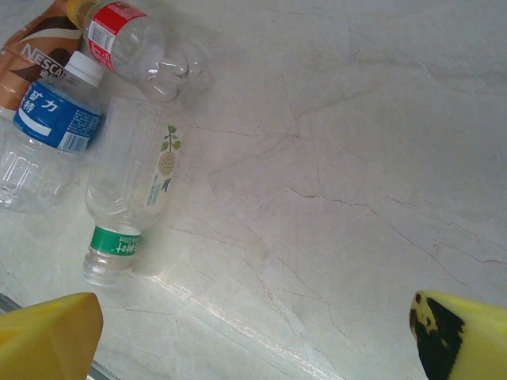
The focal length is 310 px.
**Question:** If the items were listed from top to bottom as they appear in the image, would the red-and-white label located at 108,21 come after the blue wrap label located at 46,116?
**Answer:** no

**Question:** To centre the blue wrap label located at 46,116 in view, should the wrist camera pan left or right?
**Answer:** left

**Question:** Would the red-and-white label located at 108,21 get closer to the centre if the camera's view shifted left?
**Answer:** yes

